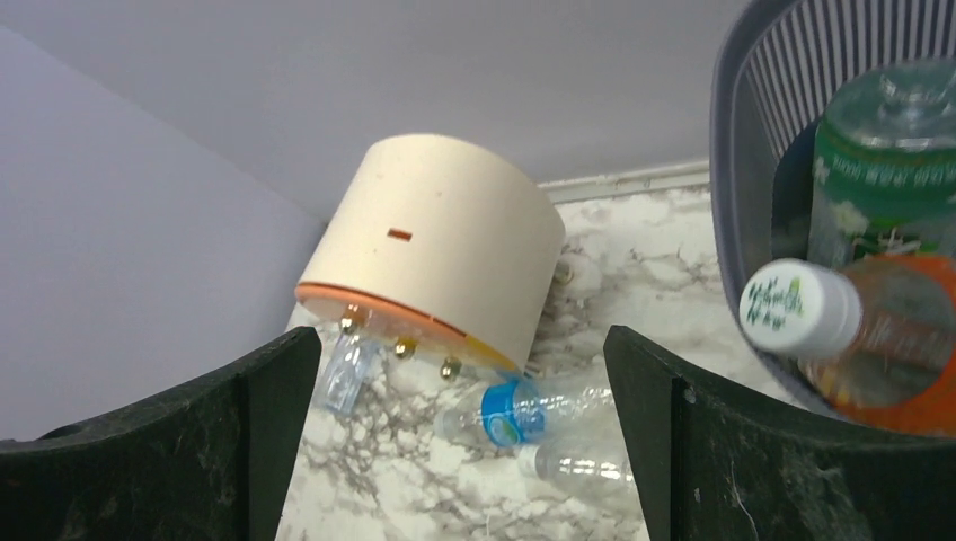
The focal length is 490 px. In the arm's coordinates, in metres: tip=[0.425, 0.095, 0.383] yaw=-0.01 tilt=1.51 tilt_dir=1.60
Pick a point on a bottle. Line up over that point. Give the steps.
Bottle: pixel (861, 320)
Where the gripper would land: (724, 508)
Gap right in the image: about 0.106 m
Gap up in the image: about 0.005 m
Image right, in the arm's axes = (cos(yaw), sin(yaw)) = (cos(-0.01), sin(-0.01)) = (1.000, -0.010)
Image up, in the arm's axes = (-sin(yaw), cos(yaw)) = (0.010, 1.000)
Move = gap right * image right + gap up * image up = 0.106 * (1.000, -0.010) + 0.005 * (0.010, 1.000) = (0.106, 0.004) m
New position = tip + move = (0.425, 0.095) + (0.106, 0.004) = (0.531, 0.099) m
Length of the move = sqrt(0.106^2 + 0.004^2) = 0.106 m
Lined up to begin with (within 0.02 m)? 0.106 >= 0.02, so no
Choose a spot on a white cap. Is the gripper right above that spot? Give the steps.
White cap: pixel (802, 307)
Where the gripper would land: (724, 508)
Gap right in the image: about 0.090 m
Gap up in the image: about 0.003 m
Image right, in the arm's axes = (cos(yaw), sin(yaw)) = (cos(-0.01), sin(-0.01)) = (1.000, -0.010)
Image up, in the arm's axes = (-sin(yaw), cos(yaw)) = (0.010, 1.000)
Move = gap right * image right + gap up * image up = 0.090 * (1.000, -0.010) + 0.003 * (0.010, 1.000) = (0.090, 0.002) m
New position = tip + move = (0.425, 0.095) + (0.090, 0.002) = (0.515, 0.097) m
Length of the move = sqrt(0.090^2 + 0.002^2) = 0.090 m
Lined up (within 0.02 m)? 0.090 >= 0.02, so no
